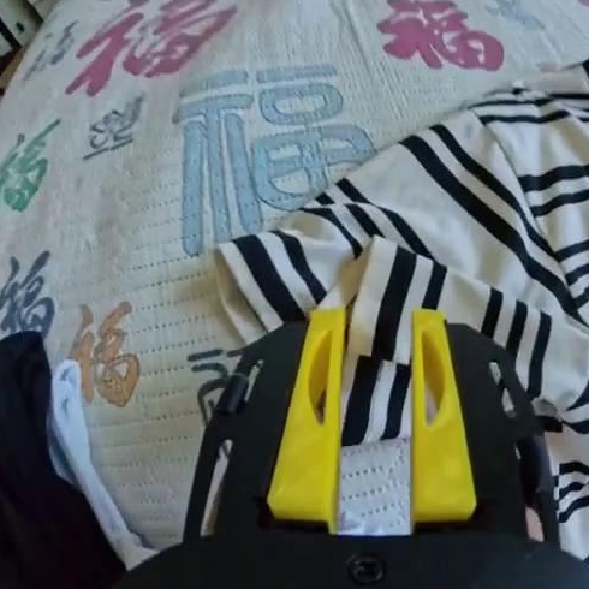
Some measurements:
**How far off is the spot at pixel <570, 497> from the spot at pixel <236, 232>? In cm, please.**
About 29.7 cm apart.

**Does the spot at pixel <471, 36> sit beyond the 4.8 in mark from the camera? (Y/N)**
Y

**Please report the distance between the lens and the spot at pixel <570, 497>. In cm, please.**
I'd estimate 15.2 cm.

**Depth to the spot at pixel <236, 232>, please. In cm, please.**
The spot at pixel <236, 232> sits about 22.7 cm away.

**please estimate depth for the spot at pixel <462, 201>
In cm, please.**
About 21.0 cm from the camera.

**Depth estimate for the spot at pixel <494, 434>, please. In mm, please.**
It's 64 mm away.

